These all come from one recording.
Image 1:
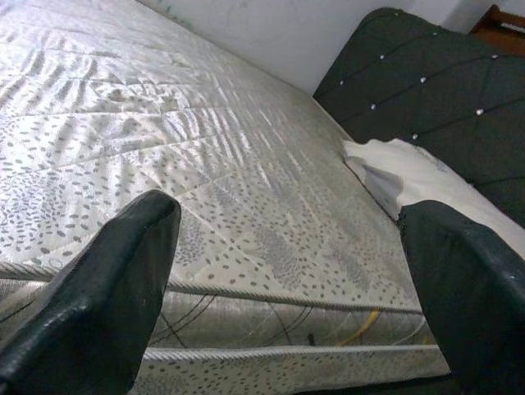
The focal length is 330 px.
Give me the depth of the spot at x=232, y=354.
37.6 cm
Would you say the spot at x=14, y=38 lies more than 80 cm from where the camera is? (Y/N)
N
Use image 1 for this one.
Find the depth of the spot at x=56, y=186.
34.8 cm
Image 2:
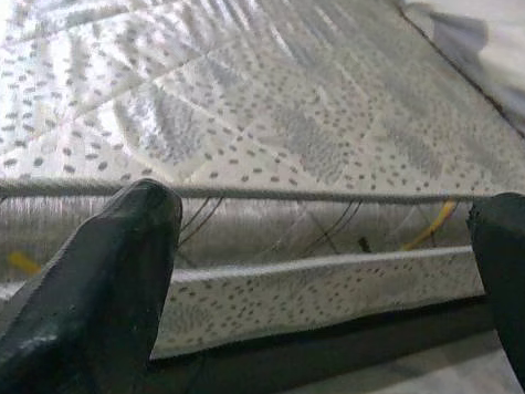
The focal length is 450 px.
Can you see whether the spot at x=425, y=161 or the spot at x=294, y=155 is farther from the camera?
the spot at x=425, y=161
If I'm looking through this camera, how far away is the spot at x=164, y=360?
47.1 cm
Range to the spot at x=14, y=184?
29.4 cm
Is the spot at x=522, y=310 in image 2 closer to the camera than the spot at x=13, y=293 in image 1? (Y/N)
Y
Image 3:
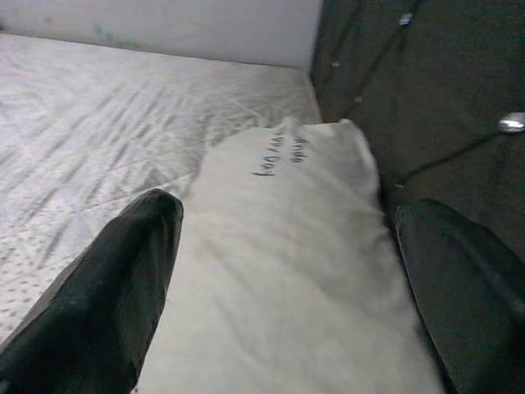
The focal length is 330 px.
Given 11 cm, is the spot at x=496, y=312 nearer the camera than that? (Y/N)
Y
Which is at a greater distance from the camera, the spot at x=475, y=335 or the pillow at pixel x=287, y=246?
the pillow at pixel x=287, y=246
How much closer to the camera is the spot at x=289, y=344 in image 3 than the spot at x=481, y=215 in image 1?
50.4 cm
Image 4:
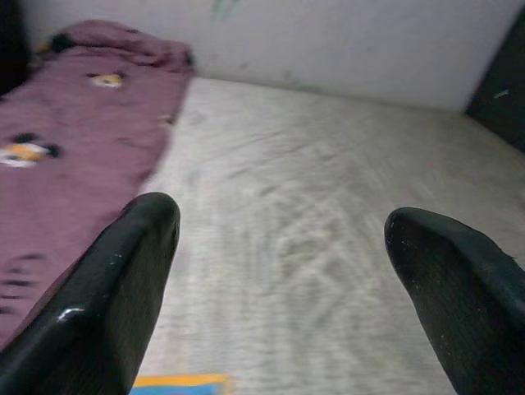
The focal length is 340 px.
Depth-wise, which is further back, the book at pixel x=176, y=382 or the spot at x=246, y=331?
the spot at x=246, y=331
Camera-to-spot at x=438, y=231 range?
7.8 cm
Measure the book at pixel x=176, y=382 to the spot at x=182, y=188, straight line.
40.5 cm
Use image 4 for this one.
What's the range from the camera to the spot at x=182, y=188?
72.1 cm
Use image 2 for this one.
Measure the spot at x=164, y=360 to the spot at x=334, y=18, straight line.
61.0 cm
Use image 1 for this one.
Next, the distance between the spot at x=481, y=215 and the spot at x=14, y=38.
100.6 cm
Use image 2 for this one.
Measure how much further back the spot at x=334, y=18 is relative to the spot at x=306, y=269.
34.8 cm
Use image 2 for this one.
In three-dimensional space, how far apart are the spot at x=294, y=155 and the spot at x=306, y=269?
10.9 cm
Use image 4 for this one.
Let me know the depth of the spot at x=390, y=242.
10.1 cm
